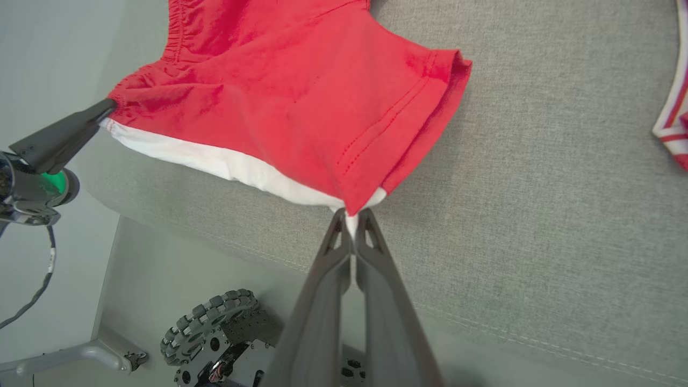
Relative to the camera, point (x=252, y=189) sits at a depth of 0.252 m.
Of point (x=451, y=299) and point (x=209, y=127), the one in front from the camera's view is point (x=451, y=299).
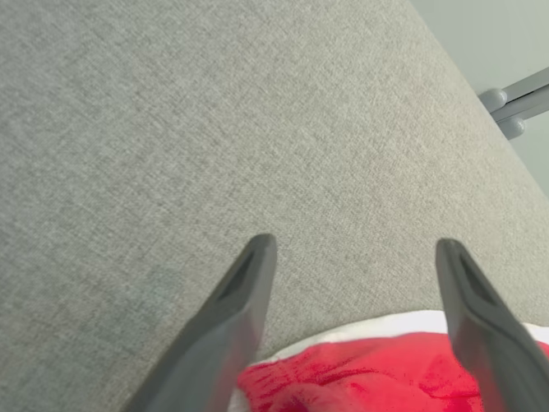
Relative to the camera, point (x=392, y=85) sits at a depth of 0.234 m.
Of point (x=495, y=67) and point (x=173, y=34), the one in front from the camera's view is point (x=173, y=34).
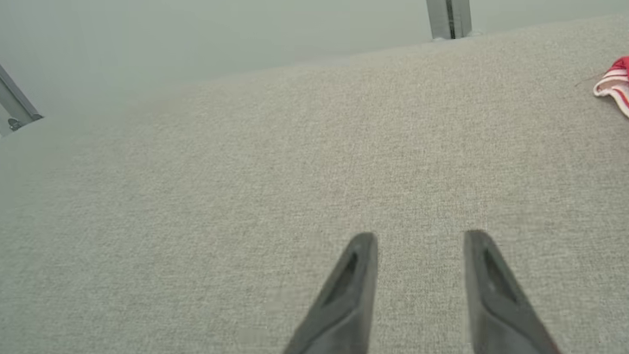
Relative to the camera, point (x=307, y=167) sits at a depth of 0.311 m.
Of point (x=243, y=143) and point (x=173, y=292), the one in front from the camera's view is point (x=173, y=292).
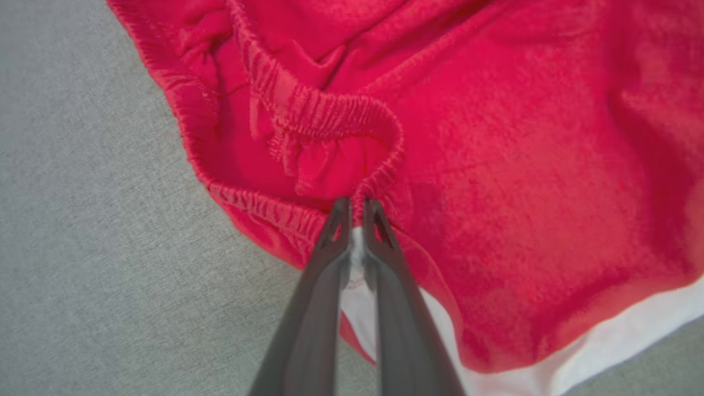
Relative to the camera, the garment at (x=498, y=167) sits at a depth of 0.120 m.
